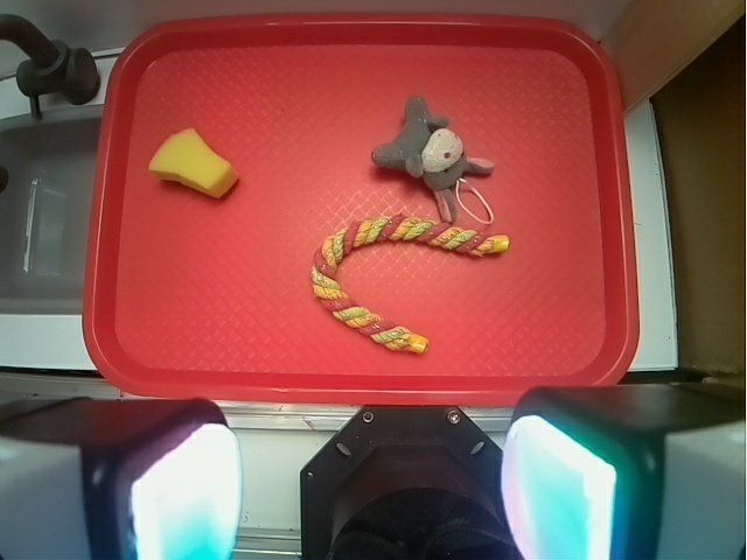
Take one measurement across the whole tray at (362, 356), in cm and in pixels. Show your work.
Real span: about 42.1 cm
Edge pixels: (93, 207), (629, 212)
Apparent span = sqrt((629 - 93)^2 + (212 - 207)^2) = 536 px
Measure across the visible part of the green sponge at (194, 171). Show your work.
Real span: about 6.2 cm
Edge pixels: (163, 142), (221, 196)
Apparent span = sqrt((221 - 163)^2 + (196 - 142)^2) = 79 px
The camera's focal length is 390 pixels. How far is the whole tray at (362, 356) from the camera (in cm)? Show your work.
Depth = focal length * real span / apparent span = 390 * 42.1 / 536 = 30.6 cm
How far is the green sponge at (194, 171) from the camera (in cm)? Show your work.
Depth = focal length * real span / apparent span = 390 * 6.2 / 79 = 30.6 cm
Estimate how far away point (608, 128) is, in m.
0.296
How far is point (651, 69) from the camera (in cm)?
27.2
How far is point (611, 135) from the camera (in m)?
0.295
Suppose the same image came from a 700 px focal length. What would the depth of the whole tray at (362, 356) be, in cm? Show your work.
Depth = focal length * real span / apparent span = 700 * 42.1 / 536 = 55.0 cm
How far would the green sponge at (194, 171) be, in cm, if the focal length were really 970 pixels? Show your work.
Depth = focal length * real span / apparent span = 970 * 6.2 / 79 = 76.1 cm
